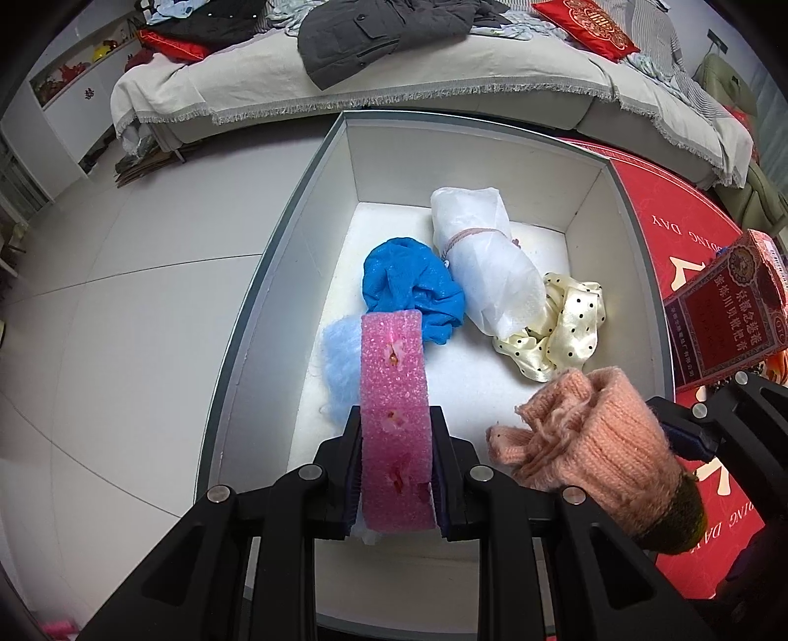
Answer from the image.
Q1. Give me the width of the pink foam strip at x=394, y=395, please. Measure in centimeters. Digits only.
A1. 2.0

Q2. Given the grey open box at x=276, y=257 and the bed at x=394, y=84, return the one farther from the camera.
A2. bed

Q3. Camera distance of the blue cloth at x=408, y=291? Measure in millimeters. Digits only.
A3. 148

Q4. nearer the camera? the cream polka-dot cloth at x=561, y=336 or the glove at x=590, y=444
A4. glove

